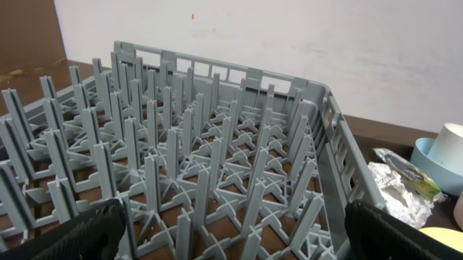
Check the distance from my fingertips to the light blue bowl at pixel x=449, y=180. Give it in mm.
The light blue bowl is 448 mm away.

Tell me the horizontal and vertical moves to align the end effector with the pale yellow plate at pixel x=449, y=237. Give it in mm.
270 mm to the right and 176 mm down should do it.

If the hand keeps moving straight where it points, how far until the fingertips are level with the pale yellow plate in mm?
Around 133 mm to go.

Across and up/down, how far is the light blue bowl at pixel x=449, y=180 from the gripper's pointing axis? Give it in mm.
The alignment correction needed for the light blue bowl at pixel x=449, y=180 in gripper coordinates is 348 mm to the right and 164 mm down.

